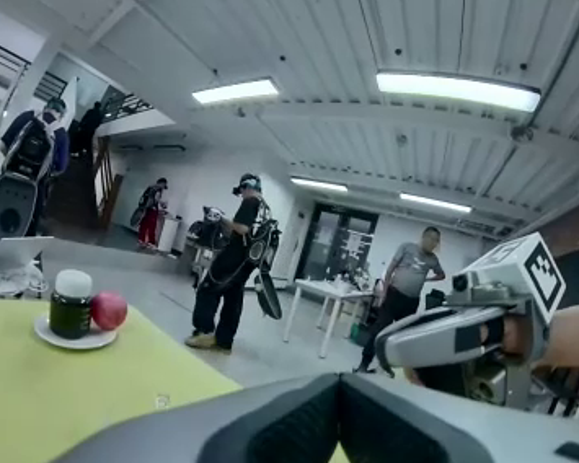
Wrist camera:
Pixel (176, 95) sits 3.2 m from the camera.
Comparing pixel (271, 175) and pixel (555, 248), the smaller distance from the camera belongs to pixel (555, 248).
The estimated depth of pixel (535, 219) from the camera is 2.5 m.
Of pixel (504, 206) and pixel (224, 59), nearest the camera position is pixel (224, 59).
The range from the camera to pixel (234, 90) is 2.2 m.
As the crow flies, pixel (224, 59) to pixel (504, 206) is 4.1 m.
